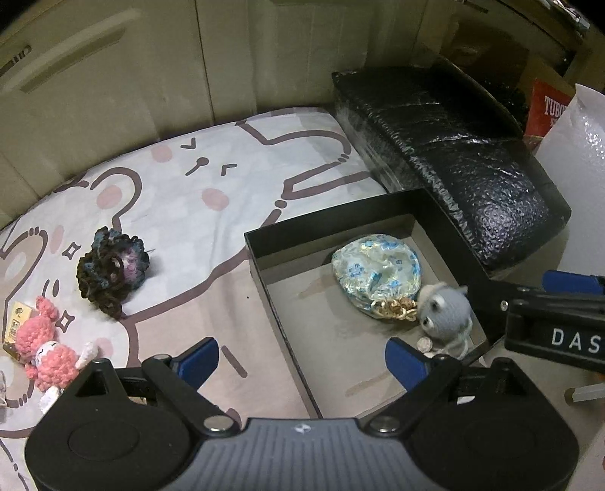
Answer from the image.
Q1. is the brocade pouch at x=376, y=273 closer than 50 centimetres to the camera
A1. Yes

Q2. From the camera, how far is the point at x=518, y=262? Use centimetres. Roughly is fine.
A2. 25 centimetres

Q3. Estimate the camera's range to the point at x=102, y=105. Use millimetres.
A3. 267 millimetres

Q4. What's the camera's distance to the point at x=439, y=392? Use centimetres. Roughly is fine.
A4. 7 centimetres

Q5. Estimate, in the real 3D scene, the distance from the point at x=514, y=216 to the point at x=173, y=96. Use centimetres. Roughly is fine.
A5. 48 centimetres

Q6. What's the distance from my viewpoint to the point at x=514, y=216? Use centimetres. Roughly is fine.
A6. 26 centimetres

